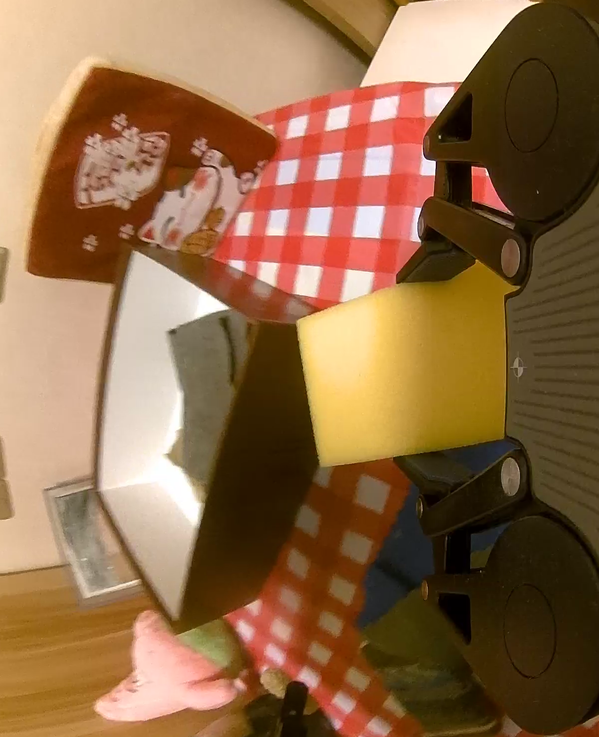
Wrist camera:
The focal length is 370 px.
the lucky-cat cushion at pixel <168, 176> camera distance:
32.1 centimeters
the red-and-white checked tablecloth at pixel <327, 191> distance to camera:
31.4 centimeters
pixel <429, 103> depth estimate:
23.5 centimeters
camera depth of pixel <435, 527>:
8.3 centimeters
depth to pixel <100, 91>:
21.5 centimeters
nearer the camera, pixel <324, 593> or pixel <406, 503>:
pixel <406, 503>
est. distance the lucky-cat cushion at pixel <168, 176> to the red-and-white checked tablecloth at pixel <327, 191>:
15.9 centimeters
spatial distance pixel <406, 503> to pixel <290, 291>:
21.4 centimeters
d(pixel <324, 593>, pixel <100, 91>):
50.5 centimeters
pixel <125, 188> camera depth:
30.6 centimeters
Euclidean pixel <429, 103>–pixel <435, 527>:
30.7 centimeters
